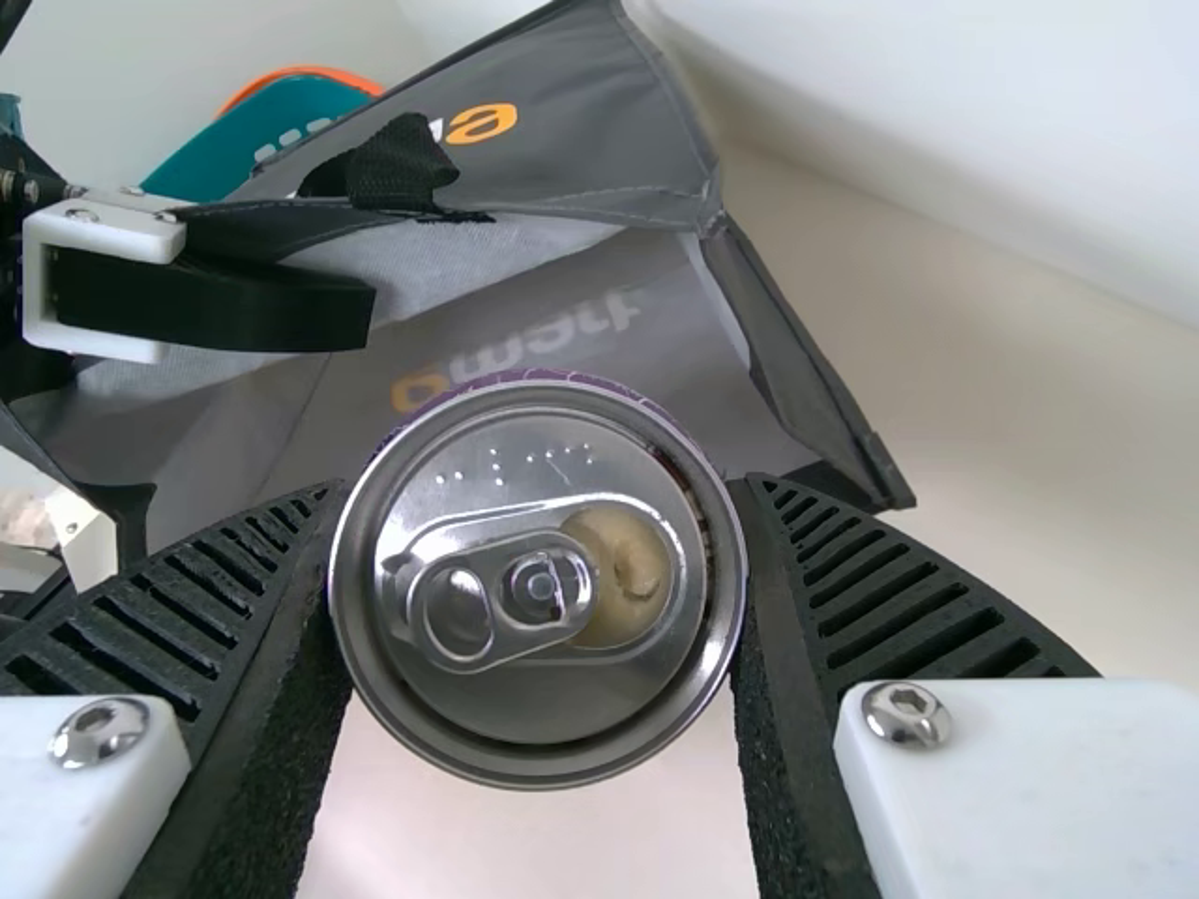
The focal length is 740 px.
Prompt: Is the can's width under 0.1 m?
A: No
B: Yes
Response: B: Yes

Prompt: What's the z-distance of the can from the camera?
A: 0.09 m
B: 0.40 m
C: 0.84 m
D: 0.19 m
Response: A: 0.09 m

